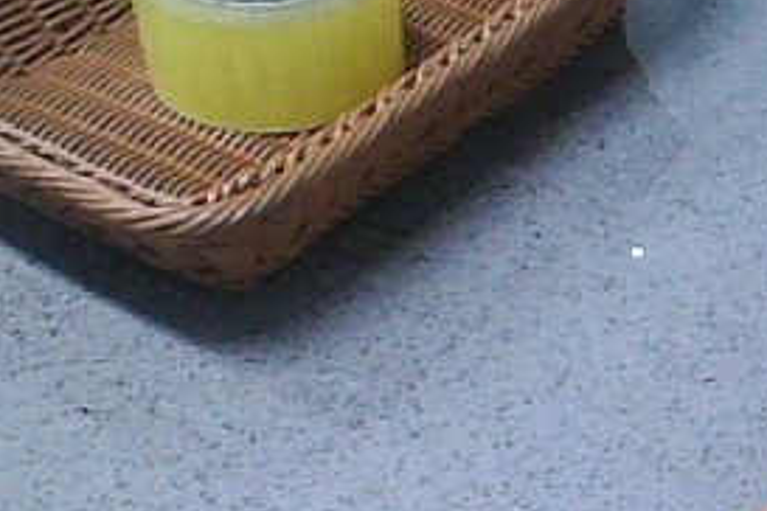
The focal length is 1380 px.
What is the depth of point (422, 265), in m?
0.54
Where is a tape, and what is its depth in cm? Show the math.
Location: (304, 1)
Edges: (138, 30), (400, 1)
Size in pixels = √((400 − 138)² + (30 − 1)²) = 264 px
Physical size ≈ 10.7 cm
Distance = focal length × physical size / size in pixels = 1380 × 10.7 / 264 = 55.9 cm
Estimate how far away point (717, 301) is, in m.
0.53
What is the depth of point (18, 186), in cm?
51.7
